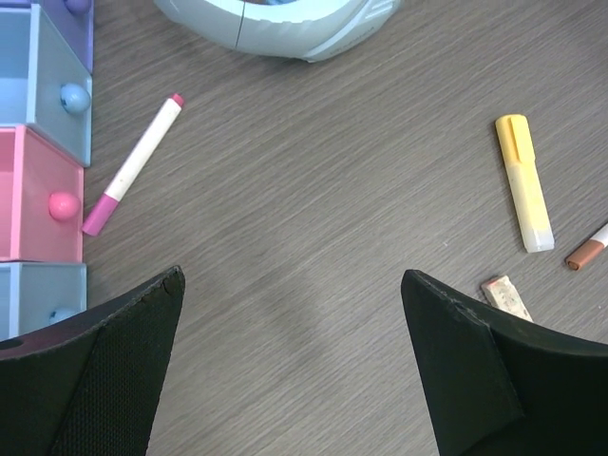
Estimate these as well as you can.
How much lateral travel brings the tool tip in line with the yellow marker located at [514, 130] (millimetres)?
Looks like 179mm right.
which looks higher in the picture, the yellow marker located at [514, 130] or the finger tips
In the picture, the yellow marker located at [514, 130] appears higher than the finger tips.
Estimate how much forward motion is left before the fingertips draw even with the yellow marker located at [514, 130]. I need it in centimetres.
Estimated 17.7cm.
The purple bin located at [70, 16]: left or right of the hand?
From what I can see, left.
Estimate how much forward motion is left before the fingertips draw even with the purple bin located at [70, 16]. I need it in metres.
0.197m more.
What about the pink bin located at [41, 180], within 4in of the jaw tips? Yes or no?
No
